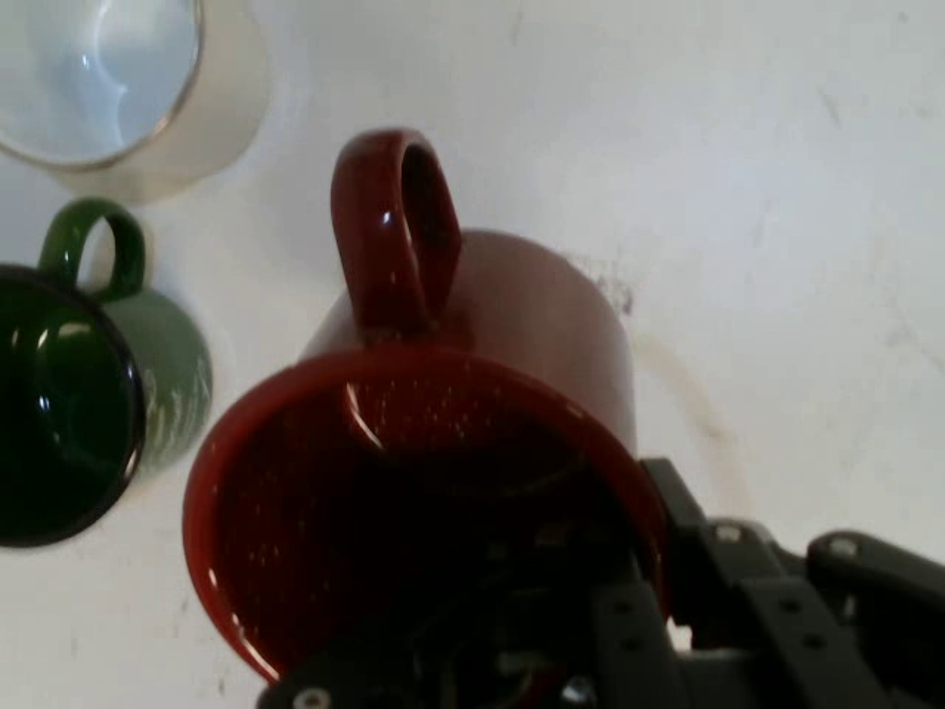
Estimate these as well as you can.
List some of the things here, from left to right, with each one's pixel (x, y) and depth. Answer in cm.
1. green mug: [114, 383]; 35.7 cm
2. white mug: [136, 90]; 35.4 cm

